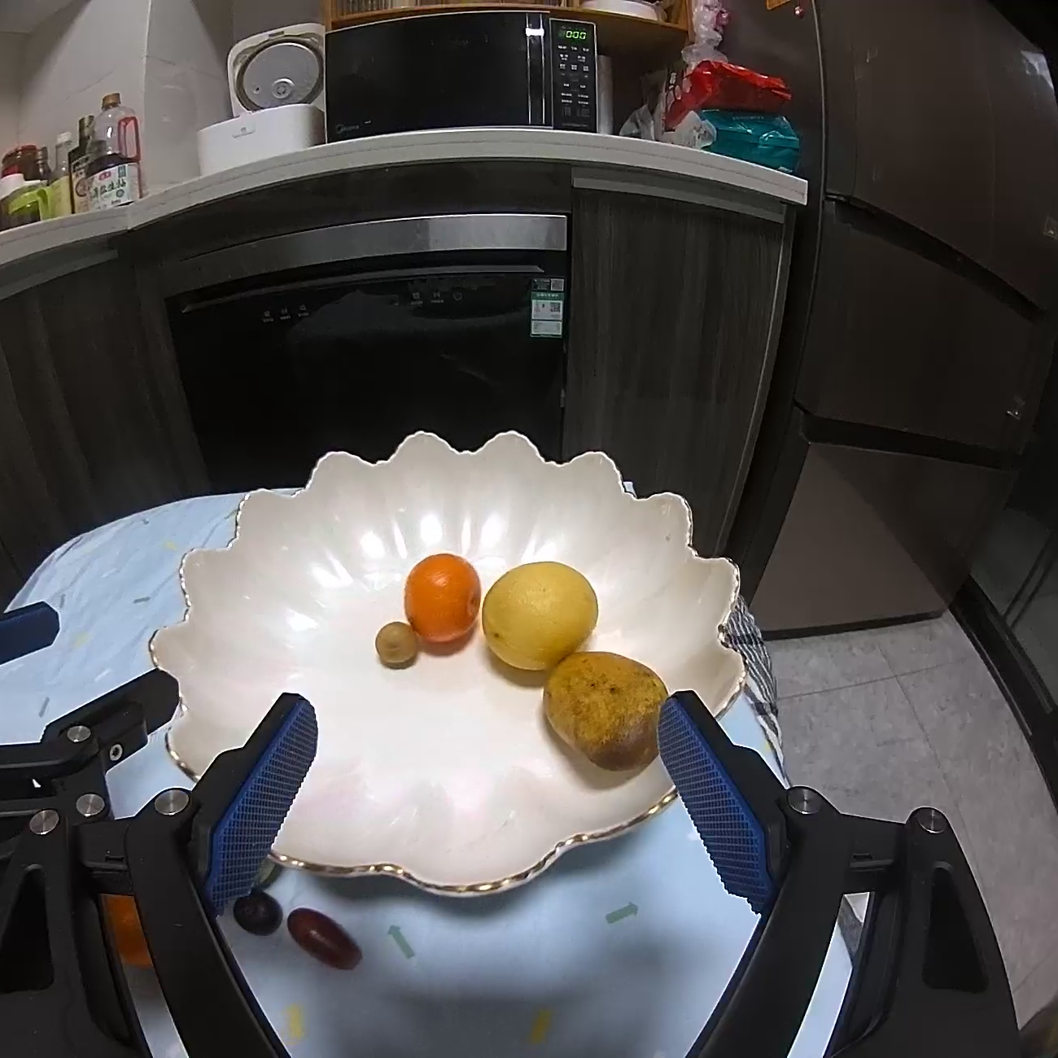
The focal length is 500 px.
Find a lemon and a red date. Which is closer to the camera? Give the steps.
Lemon: pixel (539, 615), depth ≈ 23.2 cm
Red date: pixel (323, 937), depth ≈ 14.8 cm
Depths: 14.8 < 23.2
Closer to the camera: red date
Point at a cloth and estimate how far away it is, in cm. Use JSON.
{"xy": [521, 953], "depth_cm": 15.4}
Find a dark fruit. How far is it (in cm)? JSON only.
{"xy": [258, 912], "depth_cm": 15.6}
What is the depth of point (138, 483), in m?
0.621
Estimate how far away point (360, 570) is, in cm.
32.0
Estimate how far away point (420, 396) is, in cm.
70.1
